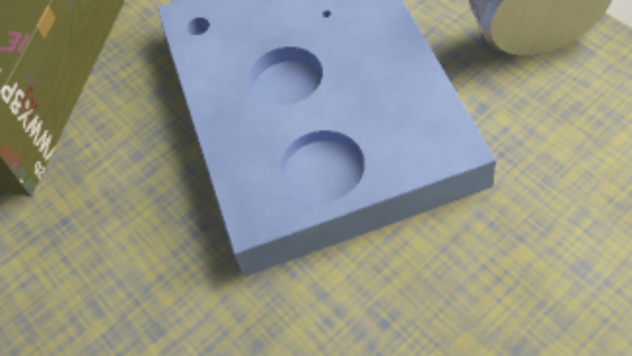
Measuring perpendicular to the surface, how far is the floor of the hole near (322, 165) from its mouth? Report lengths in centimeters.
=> 1
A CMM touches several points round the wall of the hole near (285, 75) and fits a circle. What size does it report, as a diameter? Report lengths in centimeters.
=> 5
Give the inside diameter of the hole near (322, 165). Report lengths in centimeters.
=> 5
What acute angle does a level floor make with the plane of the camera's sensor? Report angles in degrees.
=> 32
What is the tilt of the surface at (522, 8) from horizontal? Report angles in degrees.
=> 90
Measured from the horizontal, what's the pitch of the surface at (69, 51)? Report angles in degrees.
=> 90
